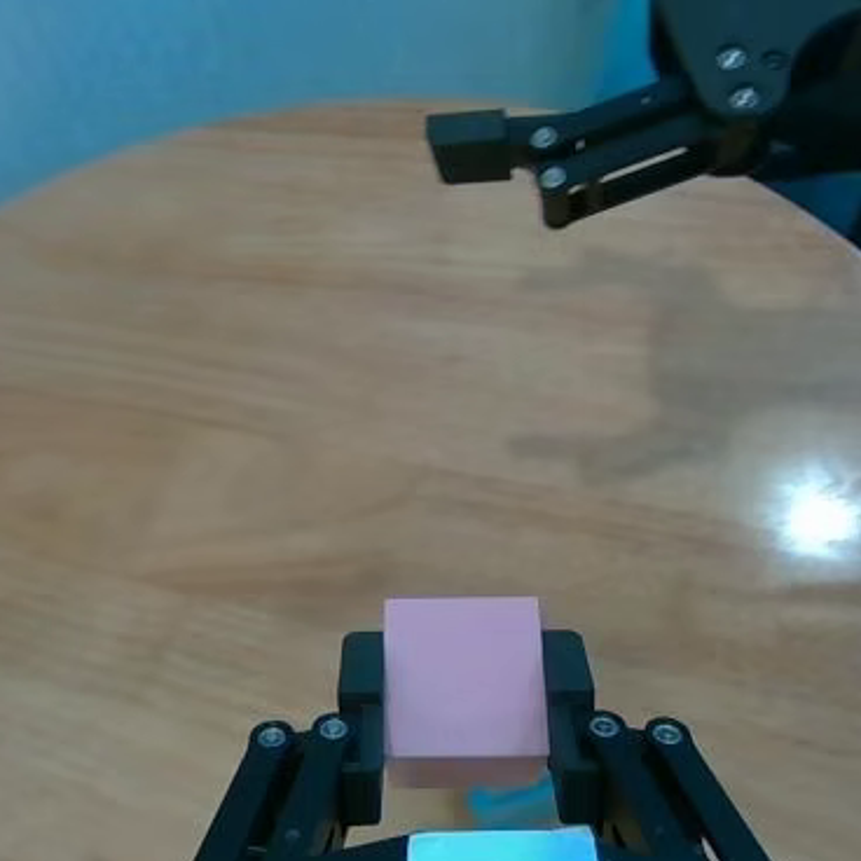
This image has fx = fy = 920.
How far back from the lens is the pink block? 16.7 cm.
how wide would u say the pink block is 2.8 cm.
